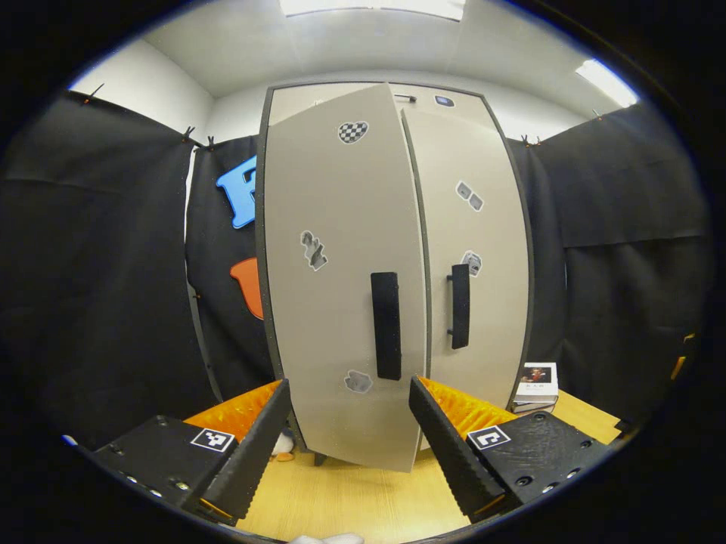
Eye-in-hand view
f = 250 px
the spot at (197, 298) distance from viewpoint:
901 millimetres
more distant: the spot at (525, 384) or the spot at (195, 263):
the spot at (195, 263)
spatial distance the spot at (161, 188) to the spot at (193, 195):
219 millimetres
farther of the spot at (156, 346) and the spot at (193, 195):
the spot at (193, 195)
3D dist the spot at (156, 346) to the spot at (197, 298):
350 millimetres
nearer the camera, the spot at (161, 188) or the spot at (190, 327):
the spot at (161, 188)
